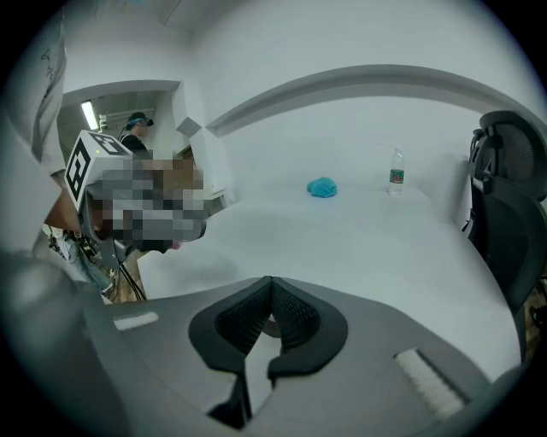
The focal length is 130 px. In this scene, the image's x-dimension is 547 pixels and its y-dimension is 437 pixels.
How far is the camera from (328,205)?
50.4 centimetres

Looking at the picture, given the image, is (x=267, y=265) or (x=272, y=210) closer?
(x=267, y=265)

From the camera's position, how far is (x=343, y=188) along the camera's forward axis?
68.0cm

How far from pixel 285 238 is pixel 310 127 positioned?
0.886 m

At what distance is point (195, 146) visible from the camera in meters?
1.354

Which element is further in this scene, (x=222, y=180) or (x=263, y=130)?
(x=222, y=180)

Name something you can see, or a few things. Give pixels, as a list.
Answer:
- water bottle (395, 183)

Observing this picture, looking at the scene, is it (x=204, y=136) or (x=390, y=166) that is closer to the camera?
(x=390, y=166)

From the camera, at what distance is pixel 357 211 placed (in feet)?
1.383

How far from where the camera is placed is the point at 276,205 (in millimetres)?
598

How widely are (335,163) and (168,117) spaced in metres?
2.828

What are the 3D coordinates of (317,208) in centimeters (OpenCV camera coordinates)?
(16.9, -2.6, 49.5)

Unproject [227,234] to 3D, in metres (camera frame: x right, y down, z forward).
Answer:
(-0.158, 0.065, 0.422)

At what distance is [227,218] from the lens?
21.55 inches

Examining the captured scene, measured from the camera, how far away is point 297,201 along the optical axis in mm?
594

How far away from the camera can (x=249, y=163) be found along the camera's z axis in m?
1.251

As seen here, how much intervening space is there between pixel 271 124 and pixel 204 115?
824 millimetres

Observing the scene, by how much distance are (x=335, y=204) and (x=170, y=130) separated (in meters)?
2.878
